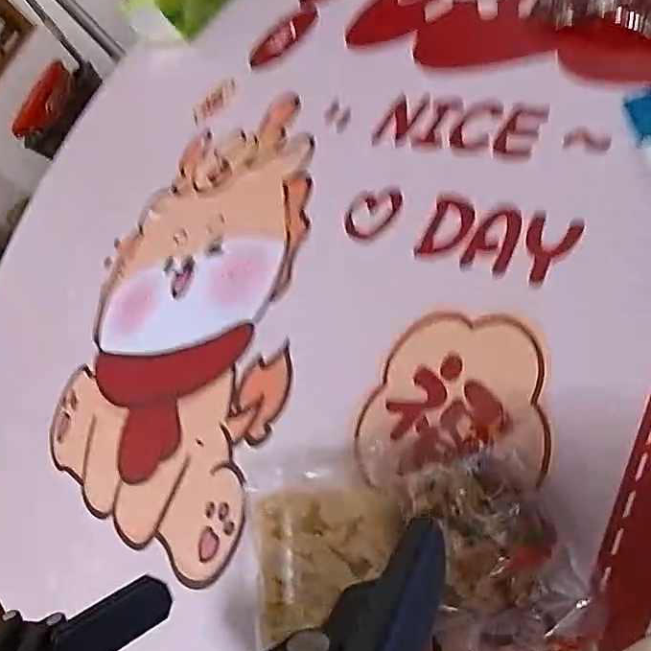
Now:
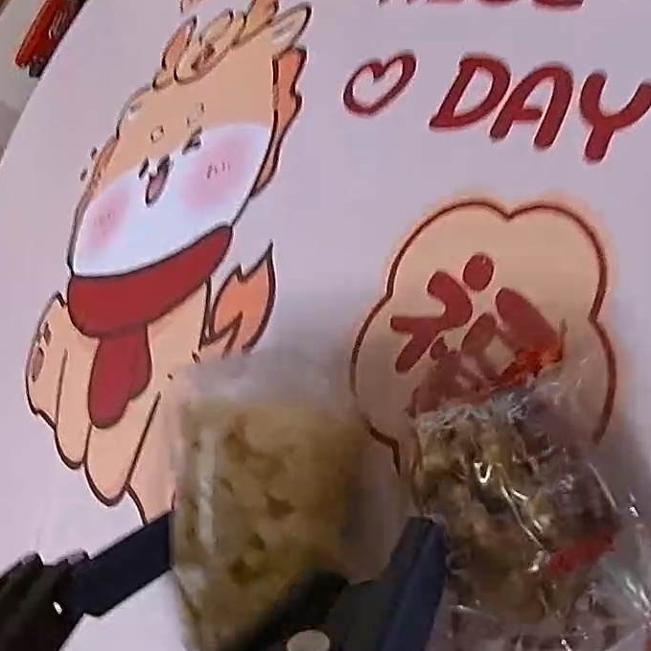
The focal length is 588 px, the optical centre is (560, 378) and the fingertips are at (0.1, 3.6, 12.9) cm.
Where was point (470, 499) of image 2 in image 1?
[448, 528]
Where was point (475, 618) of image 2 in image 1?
[450, 613]
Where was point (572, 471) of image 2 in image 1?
[518, 502]
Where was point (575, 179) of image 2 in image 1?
[522, 299]
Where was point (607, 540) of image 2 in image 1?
[547, 551]
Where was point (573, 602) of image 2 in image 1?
[523, 598]
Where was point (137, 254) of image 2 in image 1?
[165, 339]
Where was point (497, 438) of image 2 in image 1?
[462, 485]
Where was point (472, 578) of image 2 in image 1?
[453, 582]
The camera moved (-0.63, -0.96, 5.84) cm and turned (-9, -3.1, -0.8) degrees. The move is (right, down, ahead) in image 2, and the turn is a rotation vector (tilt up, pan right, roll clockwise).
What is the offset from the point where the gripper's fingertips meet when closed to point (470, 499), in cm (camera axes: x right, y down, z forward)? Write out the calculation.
In image 1: (448, 528)
Lens distortion: small
Corrected for the turn = (448, 528) rotated by (9, 3.1, 0.8) degrees = (482, 430)
Shift in y = 430 − 499 = -69 px
Pixels from centre = 430 − 378 = 52 px
Depth = (focal length × move down − pixels from centre × move ahead) / shift = (588 × (-0.96) − 52 × 5.84) / (-69) = (-564.48 − 303.68) / (-69) = -868.16 / (-69) = 12.6 cm
Right of the camera = (x − centre x) × depth / focal length = (470 − 560) × 12.6 / 588 = -1.9 cm
Down from the camera = (y − centre y) × depth / focal length = (499 − 378) × 12.6 / 588 = 2.6 cm
Offset = (right, down, depth) − fingertips = (-1.9, 2.6, 12.6) − (0.1, 3.6, 12.9) = (-2.0, -1.0, -0.3) cm
Between the fingers? maybe
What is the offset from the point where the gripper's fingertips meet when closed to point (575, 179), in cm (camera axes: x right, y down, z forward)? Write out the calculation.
In image 1: (522, 299)
Lens distortion: too large to triangulate
Depth by eye ≈ 15.9 cm
Right of the camera ≈ 0.4 cm
Down from the camera ≈ -5.6 cm
Offset = (right, down, depth) − fingertips = (0.4, -5.6, 15.9) − (0.1, 3.6, 12.9) = (0.3, -9.2, 3.0) cm
Between the fingers? no
